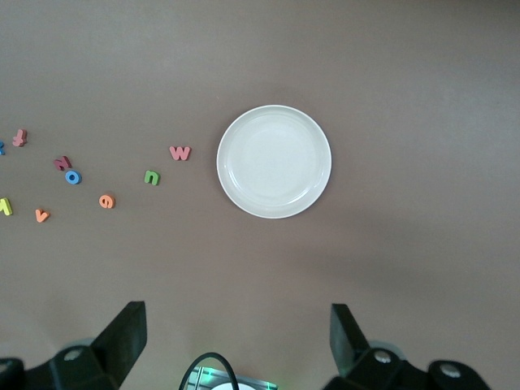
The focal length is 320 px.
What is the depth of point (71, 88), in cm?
55.0
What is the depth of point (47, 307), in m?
0.664
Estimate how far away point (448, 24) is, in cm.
50.5
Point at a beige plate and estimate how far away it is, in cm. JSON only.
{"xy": [274, 161], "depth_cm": 56.5}
